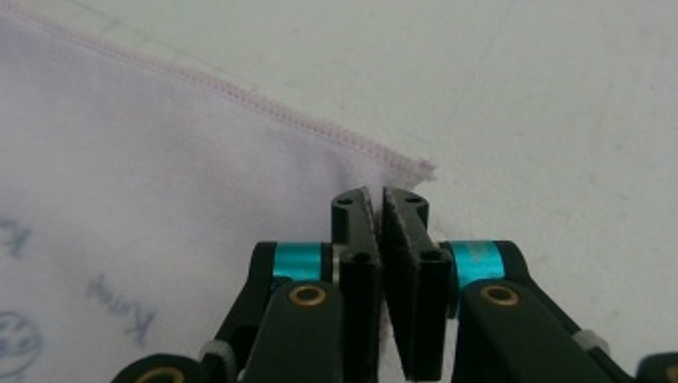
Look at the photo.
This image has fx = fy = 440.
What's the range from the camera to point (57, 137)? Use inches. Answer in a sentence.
In this image, the depth of point (57, 137) is roughly 6.3 in.
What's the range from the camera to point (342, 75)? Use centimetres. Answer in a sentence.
Relative to the camera, point (342, 75) sits at a depth of 18.4 cm.
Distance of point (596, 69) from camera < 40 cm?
Yes
